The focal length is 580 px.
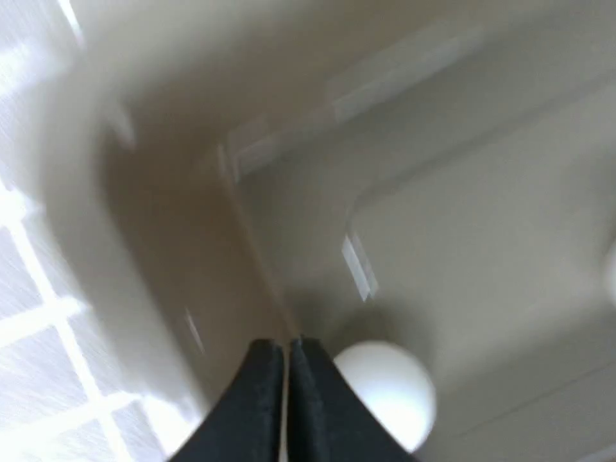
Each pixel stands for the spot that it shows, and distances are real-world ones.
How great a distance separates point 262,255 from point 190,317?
3.7cm

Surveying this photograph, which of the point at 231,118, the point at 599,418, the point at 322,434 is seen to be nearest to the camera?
the point at 322,434

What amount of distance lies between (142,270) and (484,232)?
12.6 cm

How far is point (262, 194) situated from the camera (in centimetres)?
20.5

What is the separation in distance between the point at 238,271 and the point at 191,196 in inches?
1.26

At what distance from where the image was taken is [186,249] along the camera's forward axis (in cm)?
20.9

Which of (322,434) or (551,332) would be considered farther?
(551,332)

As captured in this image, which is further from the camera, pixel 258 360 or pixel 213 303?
pixel 213 303

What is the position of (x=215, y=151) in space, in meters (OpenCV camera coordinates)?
(-0.032, -0.028, 0.202)

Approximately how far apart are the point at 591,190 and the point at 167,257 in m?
0.156

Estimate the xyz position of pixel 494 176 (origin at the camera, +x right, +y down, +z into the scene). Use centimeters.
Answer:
(6.7, -1.9, 21.3)

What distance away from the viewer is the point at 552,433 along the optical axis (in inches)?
9.16

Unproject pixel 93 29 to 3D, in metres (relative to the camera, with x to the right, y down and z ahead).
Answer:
(-0.072, -0.067, 0.192)

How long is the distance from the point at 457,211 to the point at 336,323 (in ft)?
0.197

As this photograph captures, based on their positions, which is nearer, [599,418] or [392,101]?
[392,101]

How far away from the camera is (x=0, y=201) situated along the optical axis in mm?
201

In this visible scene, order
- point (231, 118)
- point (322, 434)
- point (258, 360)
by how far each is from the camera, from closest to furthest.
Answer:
1. point (322, 434)
2. point (258, 360)
3. point (231, 118)

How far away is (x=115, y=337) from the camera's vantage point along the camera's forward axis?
0.214m

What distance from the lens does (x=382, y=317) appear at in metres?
0.217

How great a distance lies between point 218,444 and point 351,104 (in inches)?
5.80

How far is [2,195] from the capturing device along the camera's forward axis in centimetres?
20.1

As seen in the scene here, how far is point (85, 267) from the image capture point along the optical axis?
0.683 feet

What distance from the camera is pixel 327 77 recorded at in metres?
0.199
